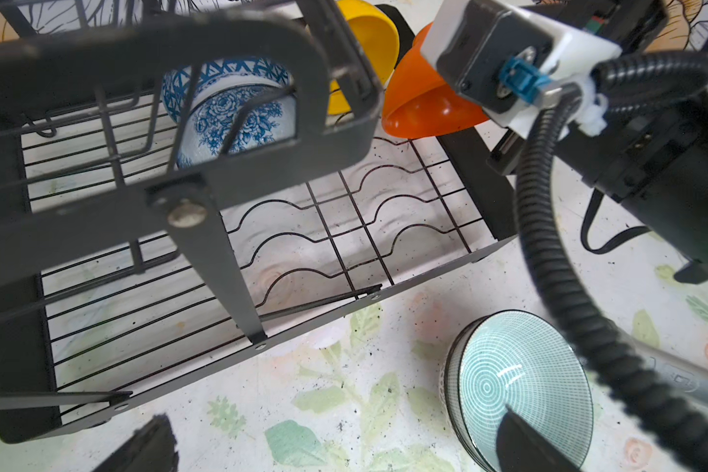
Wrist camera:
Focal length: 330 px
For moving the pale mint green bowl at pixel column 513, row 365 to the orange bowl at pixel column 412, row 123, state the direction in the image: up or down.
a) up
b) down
a
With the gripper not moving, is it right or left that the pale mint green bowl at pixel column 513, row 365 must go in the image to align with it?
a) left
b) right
a
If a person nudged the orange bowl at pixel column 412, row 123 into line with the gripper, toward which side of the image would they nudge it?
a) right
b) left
b
